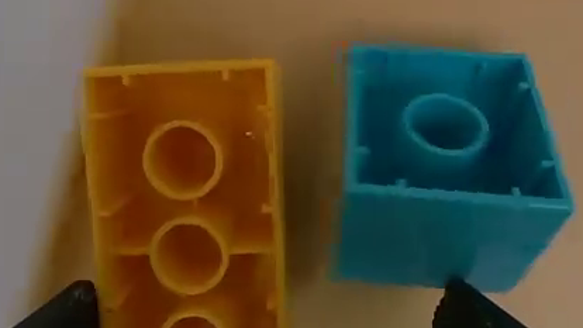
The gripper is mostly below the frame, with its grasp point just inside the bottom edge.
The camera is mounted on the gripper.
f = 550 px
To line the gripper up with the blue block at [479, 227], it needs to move 31 mm right.
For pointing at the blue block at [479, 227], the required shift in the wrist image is up.
